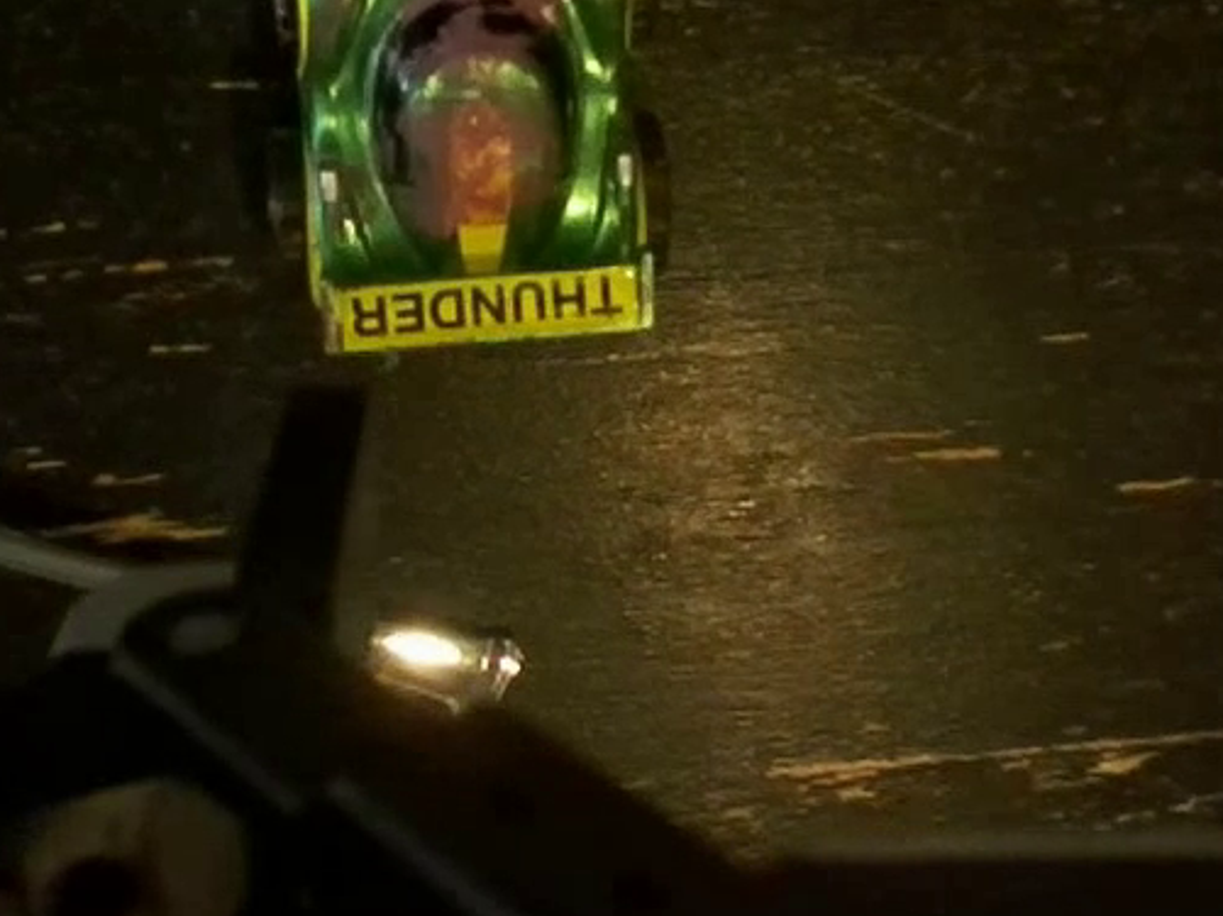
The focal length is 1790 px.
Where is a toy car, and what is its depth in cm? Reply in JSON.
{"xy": [477, 159], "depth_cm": 26.2}
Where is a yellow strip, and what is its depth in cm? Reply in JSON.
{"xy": [521, 306], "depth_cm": 27.0}
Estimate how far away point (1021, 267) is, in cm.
32.9
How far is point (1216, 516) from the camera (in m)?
0.350
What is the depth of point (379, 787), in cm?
9.2
